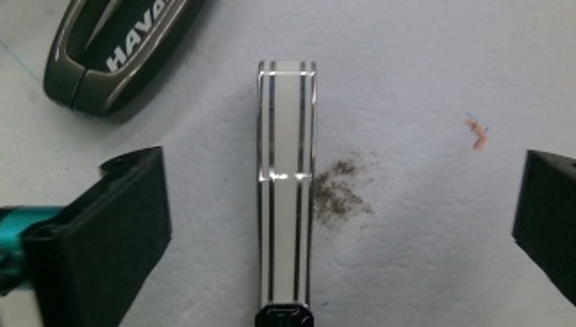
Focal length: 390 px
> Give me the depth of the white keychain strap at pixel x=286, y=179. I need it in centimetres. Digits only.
11.4
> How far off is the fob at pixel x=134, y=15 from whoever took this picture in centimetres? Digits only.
13.0
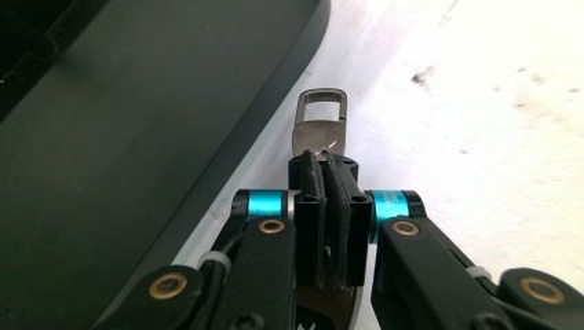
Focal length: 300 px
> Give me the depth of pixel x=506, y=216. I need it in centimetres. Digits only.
13.5
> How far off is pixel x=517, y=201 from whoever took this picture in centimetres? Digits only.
13.6
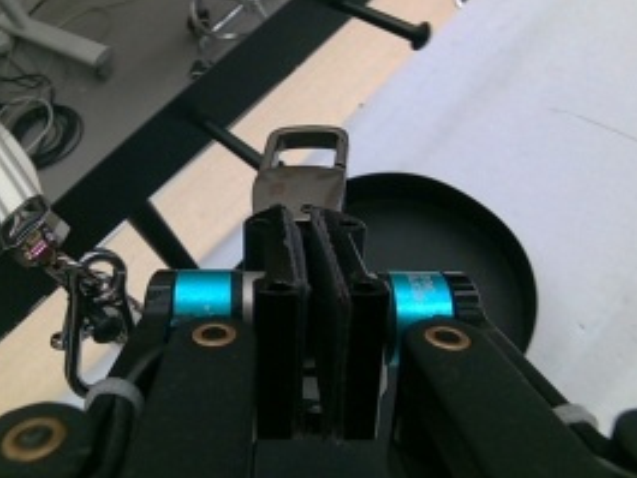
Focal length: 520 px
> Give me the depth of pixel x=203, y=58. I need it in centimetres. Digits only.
133.9
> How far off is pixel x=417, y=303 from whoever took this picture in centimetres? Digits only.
8.5
